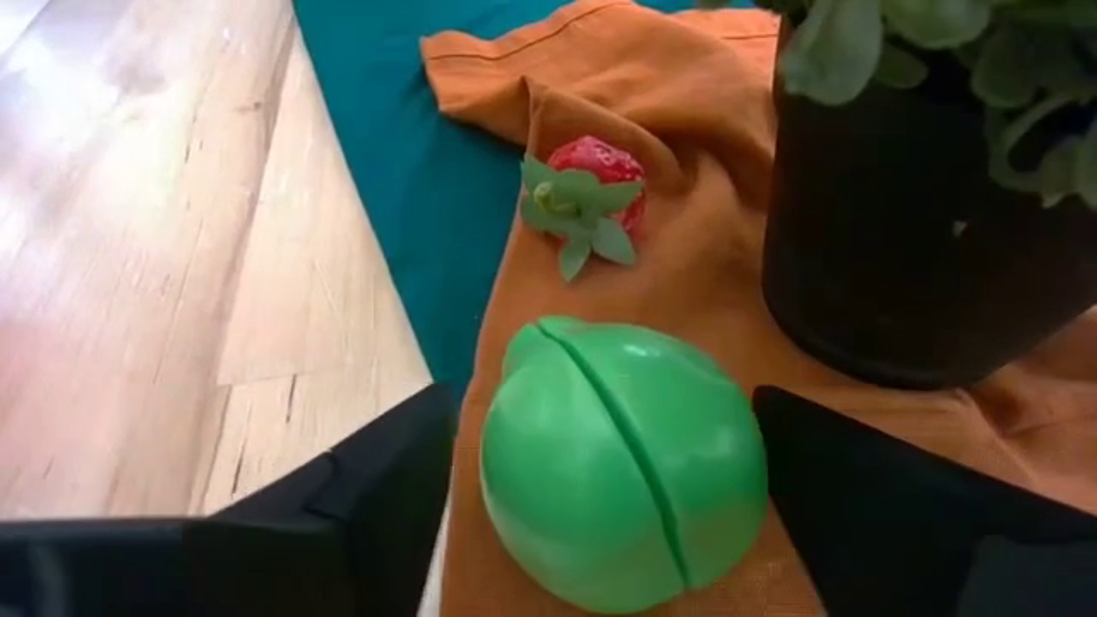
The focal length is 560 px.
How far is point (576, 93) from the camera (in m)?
0.214
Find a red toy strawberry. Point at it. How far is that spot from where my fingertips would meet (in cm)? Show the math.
Where the fingertips would meet: pixel (597, 409), depth ≈ 10.9 cm
Red toy strawberry: pixel (585, 197), depth ≈ 15.0 cm
Forward = object depth - fingertip depth = 15.0 - 10.9 = 4.1 cm
Right of the fingertips ≈ 0.1 cm
Down from the fingertips ≈ -5.0 cm
Straight-line distance = sqrt(forward^2 + right^2 + down^2) = sqrt(4.1^2 + 0.1^2 + (-5.0)^2) = 6.5 cm
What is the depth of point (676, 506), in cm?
8.3
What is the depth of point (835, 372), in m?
0.138
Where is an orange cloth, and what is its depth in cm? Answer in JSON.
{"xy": [641, 77], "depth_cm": 21.1}
